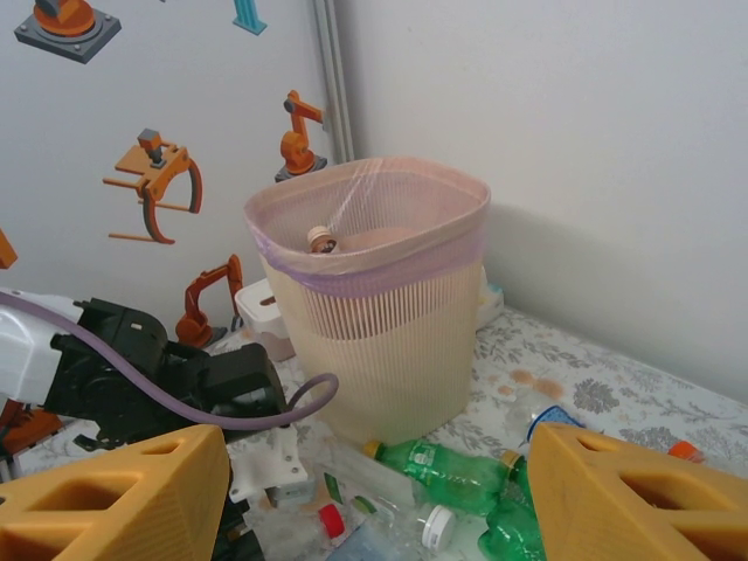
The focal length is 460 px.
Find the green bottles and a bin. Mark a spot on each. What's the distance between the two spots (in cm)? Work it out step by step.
Green bottles: pixel (462, 468), depth ≈ 49.1 cm
Bin: pixel (386, 339), depth ≈ 47.2 cm
Offset across the image ≈ 16.3 cm
Depth offset = 49.1 - 47.2 = 1.9 cm
Total distance = sqrt(offset across the image^2 + depth offset^2) = sqrt(16.3^2 + 1.9^2) = 16.4 cm
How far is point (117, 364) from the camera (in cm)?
29.5
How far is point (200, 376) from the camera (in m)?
0.35
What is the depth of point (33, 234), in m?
0.64
